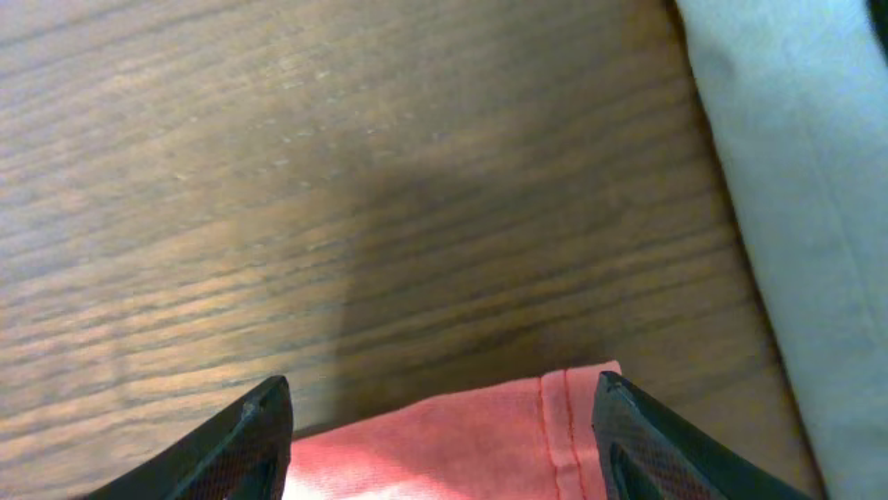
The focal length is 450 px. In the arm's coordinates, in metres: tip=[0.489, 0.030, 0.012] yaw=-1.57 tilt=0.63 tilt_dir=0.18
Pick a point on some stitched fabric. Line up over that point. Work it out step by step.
Stitched fabric: at (491, 443)
Going straight down, the gripper lands at: (449, 400)
Offset right in the image: about 0.010 m
Offset up in the image: about -0.010 m
Image right, in the arm's axes = (cos(yaw), sin(yaw)) = (cos(-1.57), sin(-1.57)) = (0.001, -1.000)
Image up, in the arm's axes = (-sin(yaw), cos(yaw)) = (1.000, 0.001)
Move = offset right * image right + offset up * image up = 0.010 * (0.001, -1.000) + (-0.010) * (1.000, 0.001) = (-0.010, -0.010) m
Target = tip + move = (0.489, 0.030) + (-0.010, -0.010) = (0.479, 0.020) m
Distance to move = sqrt((-0.010)^2 + (-0.010)^2) = 0.014 m
Lined up before moving (within 0.02 m)? 0.014 < 0.02, so yes
